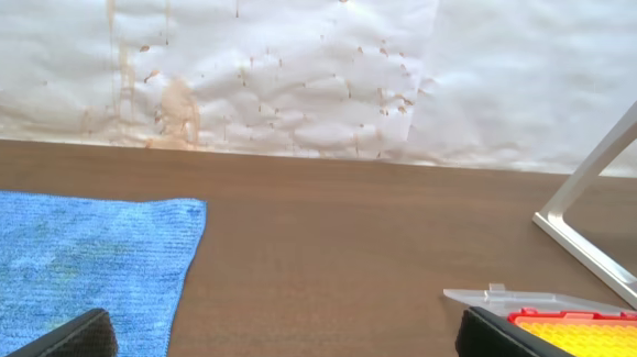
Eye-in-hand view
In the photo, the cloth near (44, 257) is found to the left of the gripper.
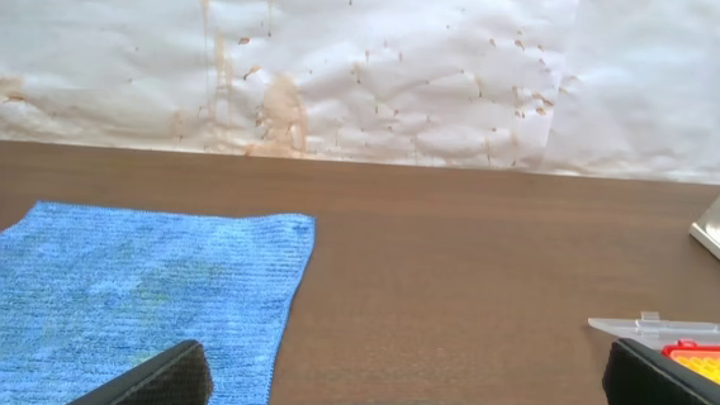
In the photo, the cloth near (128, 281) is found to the left of the gripper.
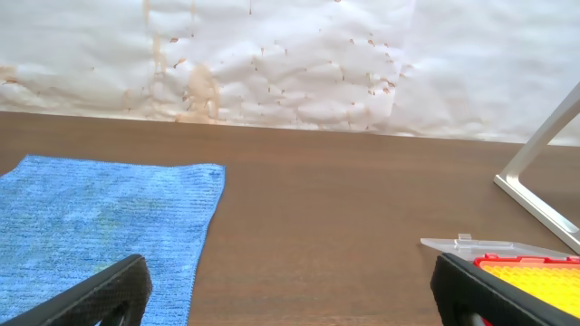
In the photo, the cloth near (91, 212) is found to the left of the gripper.
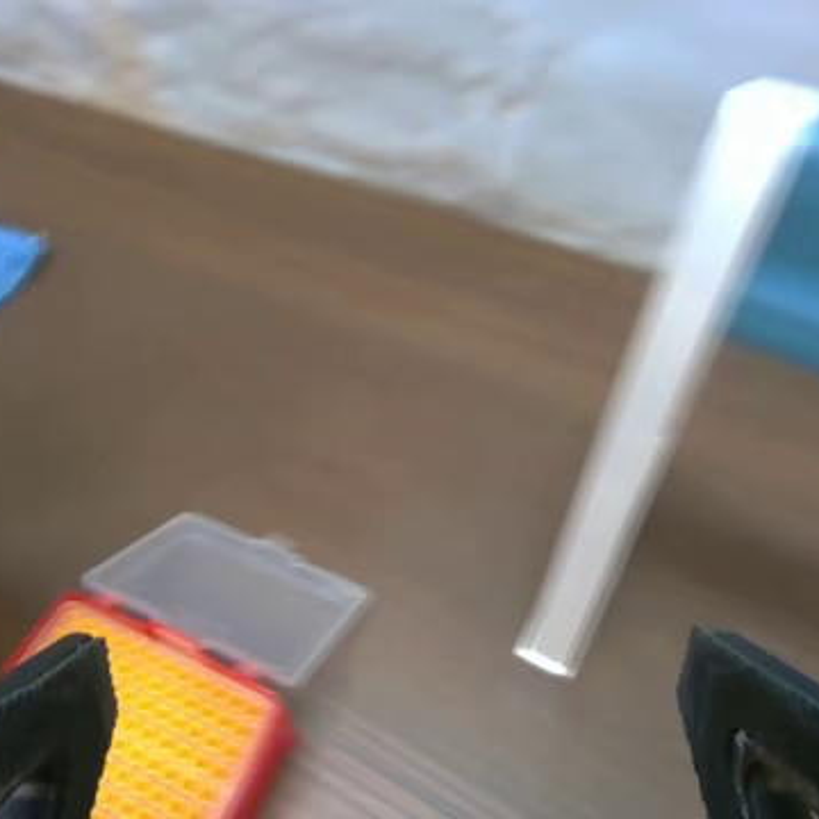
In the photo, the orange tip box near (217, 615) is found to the left of the gripper.
